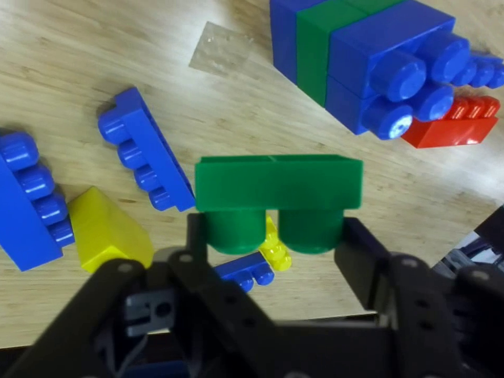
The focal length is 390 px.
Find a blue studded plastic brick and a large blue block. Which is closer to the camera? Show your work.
Blue studded plastic brick: pixel (126, 125), depth ≈ 28.6 cm
Large blue block: pixel (285, 66), depth ≈ 32.1 cm
Comparison: 28.6 < 32.1
Closer: blue studded plastic brick
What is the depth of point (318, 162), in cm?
13.5
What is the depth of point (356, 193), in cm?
13.7
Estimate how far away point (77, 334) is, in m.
0.088
